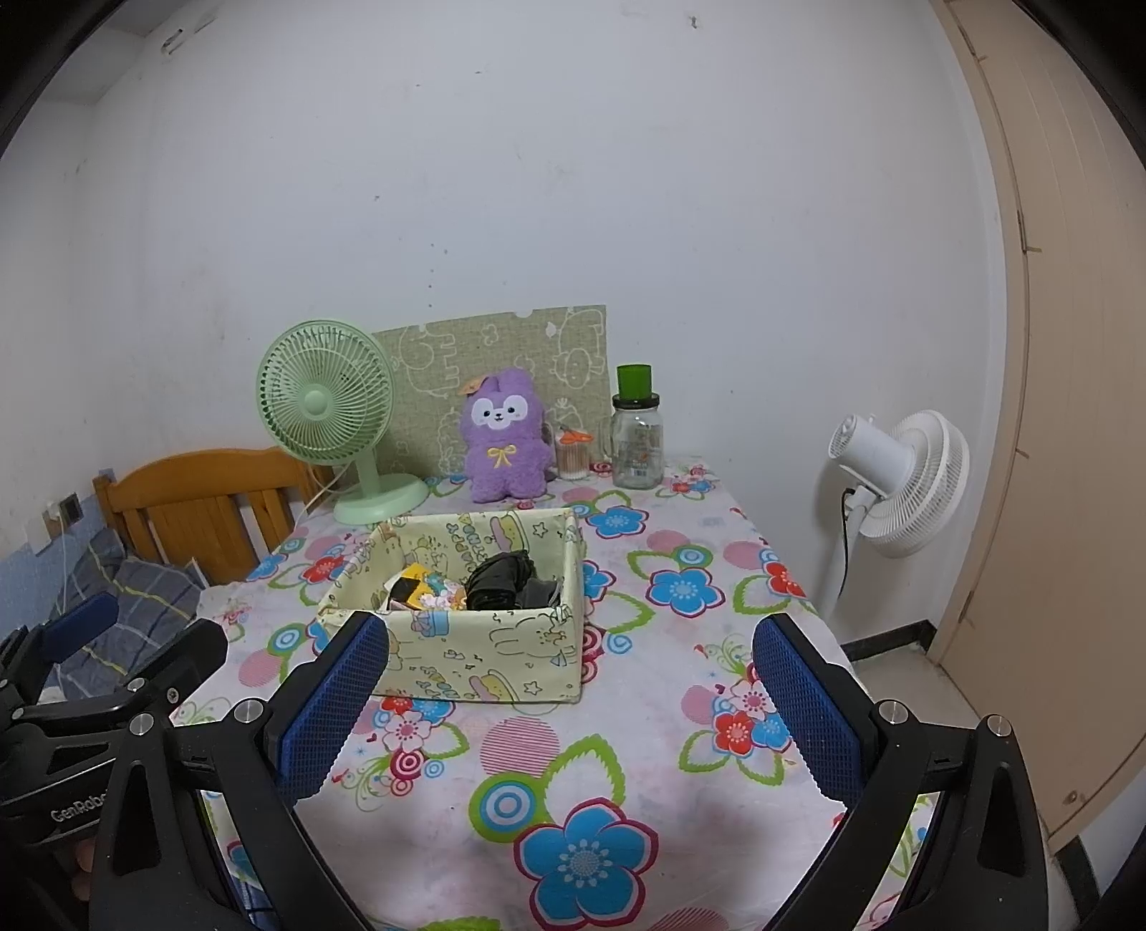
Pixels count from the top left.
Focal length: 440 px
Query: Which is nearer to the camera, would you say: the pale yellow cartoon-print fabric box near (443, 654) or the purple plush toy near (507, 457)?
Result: The pale yellow cartoon-print fabric box
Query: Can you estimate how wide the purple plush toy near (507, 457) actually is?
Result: 11.9 cm
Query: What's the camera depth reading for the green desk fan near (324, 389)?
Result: 51.4 cm
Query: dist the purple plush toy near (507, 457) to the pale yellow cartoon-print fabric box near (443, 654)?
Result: 40.3 cm
